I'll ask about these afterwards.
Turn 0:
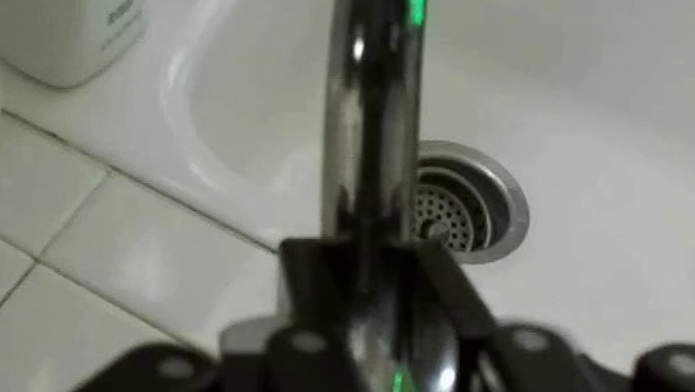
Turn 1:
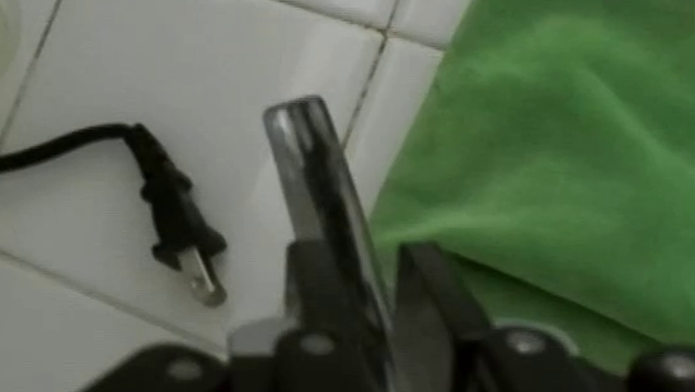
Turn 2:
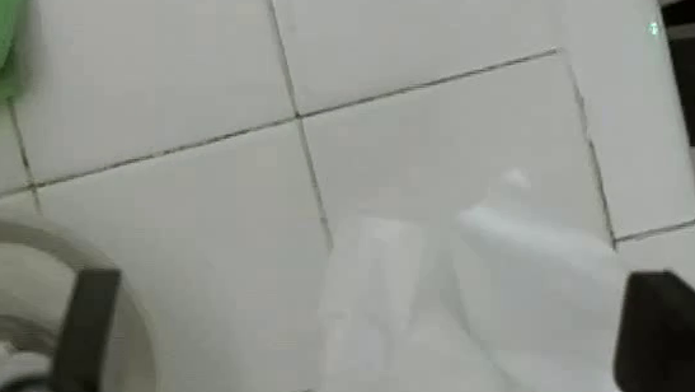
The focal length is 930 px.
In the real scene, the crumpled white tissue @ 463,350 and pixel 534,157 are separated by 9.0 cm, point to point.
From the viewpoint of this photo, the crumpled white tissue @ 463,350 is 35.4 cm away.
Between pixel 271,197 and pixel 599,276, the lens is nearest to pixel 599,276.
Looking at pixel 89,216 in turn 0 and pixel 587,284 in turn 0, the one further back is pixel 587,284 in turn 0.
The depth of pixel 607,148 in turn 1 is 26.7 cm.
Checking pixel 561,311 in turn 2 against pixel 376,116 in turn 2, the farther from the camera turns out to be pixel 376,116 in turn 2.
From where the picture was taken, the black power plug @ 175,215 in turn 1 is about 28.3 cm away.
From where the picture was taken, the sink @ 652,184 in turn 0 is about 73.6 cm away.
